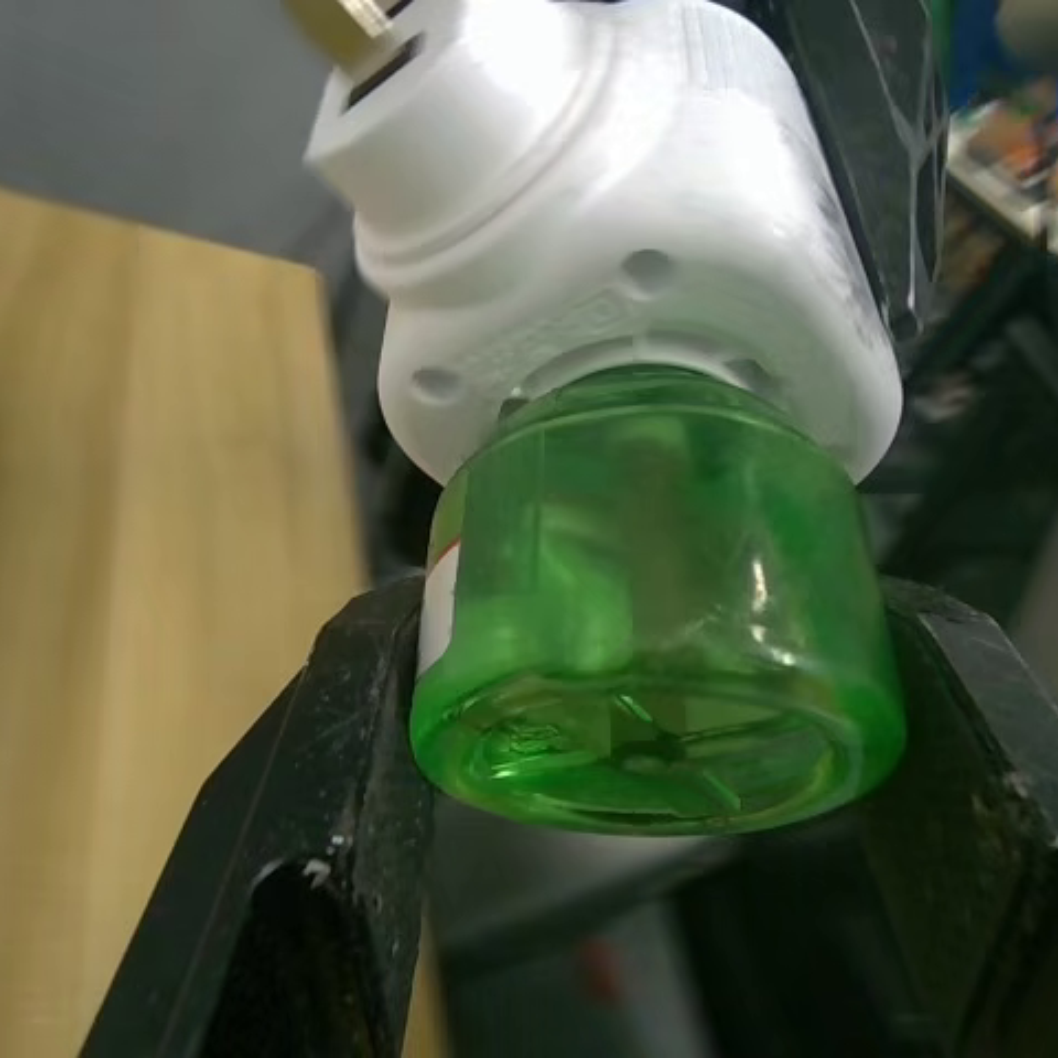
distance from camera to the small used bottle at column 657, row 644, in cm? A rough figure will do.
6
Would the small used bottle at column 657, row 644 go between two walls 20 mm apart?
No
